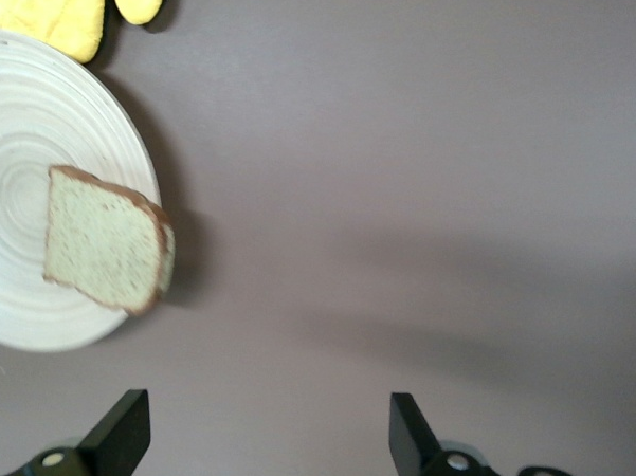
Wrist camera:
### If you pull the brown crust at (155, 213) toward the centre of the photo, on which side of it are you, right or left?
Right

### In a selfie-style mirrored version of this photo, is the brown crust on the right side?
Yes

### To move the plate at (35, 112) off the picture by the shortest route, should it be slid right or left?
Left

